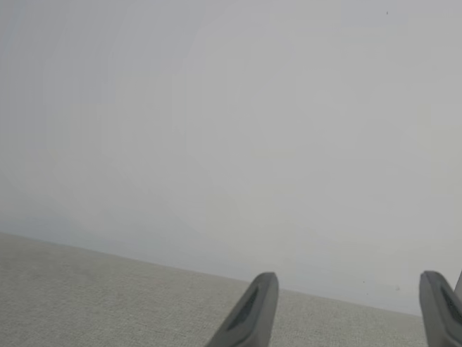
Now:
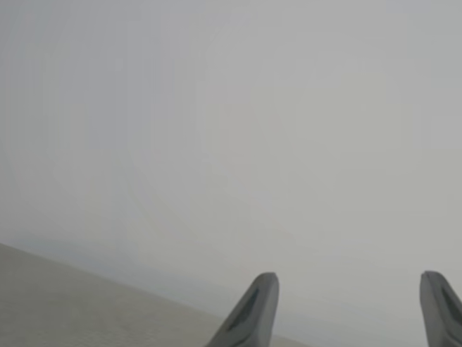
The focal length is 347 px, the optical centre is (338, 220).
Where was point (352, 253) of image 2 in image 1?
[296, 205]
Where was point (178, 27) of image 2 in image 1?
[111, 2]
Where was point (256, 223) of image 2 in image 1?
[204, 186]
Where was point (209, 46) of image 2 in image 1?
[143, 19]
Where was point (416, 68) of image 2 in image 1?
[335, 32]
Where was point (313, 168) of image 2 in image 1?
[252, 130]
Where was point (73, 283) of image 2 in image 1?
[31, 250]
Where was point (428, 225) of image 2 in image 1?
[359, 173]
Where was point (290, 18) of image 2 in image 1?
out of view
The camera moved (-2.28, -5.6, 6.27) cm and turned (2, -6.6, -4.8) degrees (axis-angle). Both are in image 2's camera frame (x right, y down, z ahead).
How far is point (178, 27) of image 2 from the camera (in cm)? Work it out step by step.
In image 1: (111, 2)
Lens distortion: too large to triangulate
Depth by eye ≈ 46.6 cm
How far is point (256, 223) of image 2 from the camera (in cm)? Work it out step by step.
In image 1: (204, 186)
Lens distortion: small
With the camera's turn undone = (204, 186) rotated by (-2, 6.6, 4.8) degrees = (251, 190)
Shift in y = 190 − 223 = -33 px
Pixels from centre = 190 − 220 = -30 px
Depth = (focal length × move down − pixels from centre × move ahead) ÷ shift = (347 × (-5.6) − (-30) × 6.27) ÷ (-33) = (-1943.2 − (-188.1)) ÷ (-33) = -1755.1 ÷ (-33) = 53.2 cm
